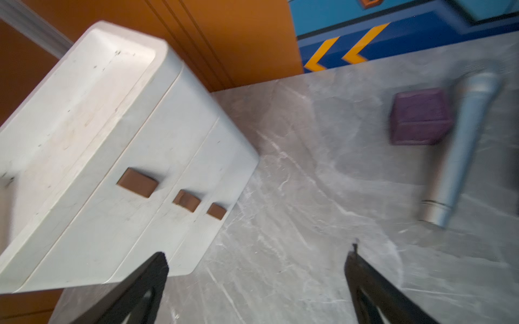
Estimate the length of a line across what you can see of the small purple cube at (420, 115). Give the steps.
True span ≈ 7.6 cm
Opposite edges: (420, 90), (421, 145)
Span in the image = √((421 − 420)² + (145 − 90)²) = 55 px
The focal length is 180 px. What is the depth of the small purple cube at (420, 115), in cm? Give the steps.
Distance from the camera = focal length × true span ÷ span in the image = 180 × 7.6 ÷ 55 = 24.9 cm
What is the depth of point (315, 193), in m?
0.316
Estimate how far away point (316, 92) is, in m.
0.397
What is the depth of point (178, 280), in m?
0.363
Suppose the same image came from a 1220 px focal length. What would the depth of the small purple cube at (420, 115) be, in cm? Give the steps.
Distance from the camera = focal length × true span ÷ span in the image = 1220 × 7.6 ÷ 55 = 168.6 cm
